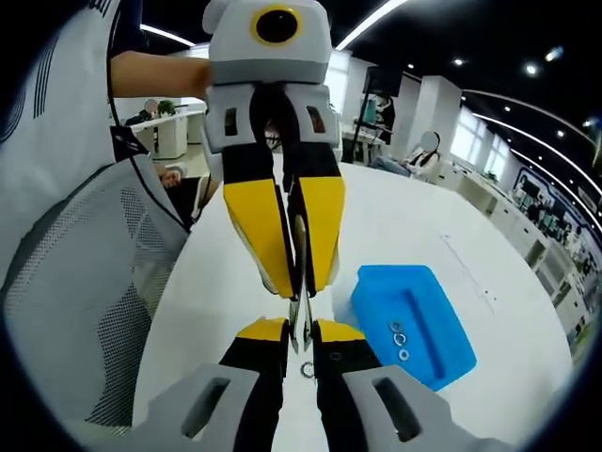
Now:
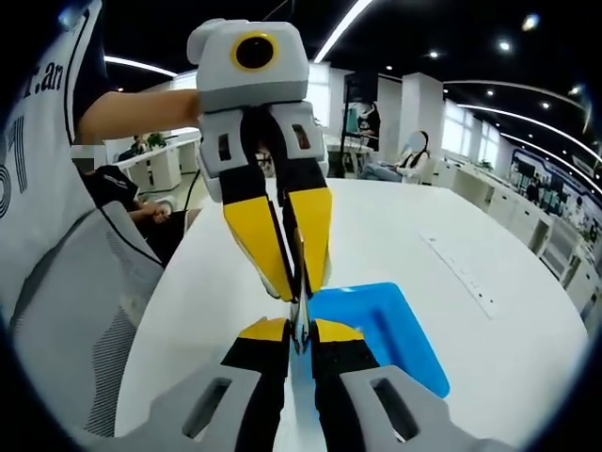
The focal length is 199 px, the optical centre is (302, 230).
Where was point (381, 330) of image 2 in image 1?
[410, 309]
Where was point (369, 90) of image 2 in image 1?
[390, 85]
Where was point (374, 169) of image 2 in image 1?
[384, 161]
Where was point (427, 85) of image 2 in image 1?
[446, 89]
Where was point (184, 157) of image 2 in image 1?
[192, 127]
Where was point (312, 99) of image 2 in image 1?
[330, 84]
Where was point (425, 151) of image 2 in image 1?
[436, 152]
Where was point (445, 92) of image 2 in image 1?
[463, 99]
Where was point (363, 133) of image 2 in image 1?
[378, 125]
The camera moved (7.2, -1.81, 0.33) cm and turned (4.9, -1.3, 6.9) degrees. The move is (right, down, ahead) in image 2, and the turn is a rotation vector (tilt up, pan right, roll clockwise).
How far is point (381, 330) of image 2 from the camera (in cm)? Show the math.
Match in image 1: (410, 309)
Lens distortion: too large to triangulate
Depth by eye ≈ 22.8 cm
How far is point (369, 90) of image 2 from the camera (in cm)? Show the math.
Match in image 1: (390, 85)
Lens distortion: too large to triangulate
Depth by eye ≈ 144.5 cm
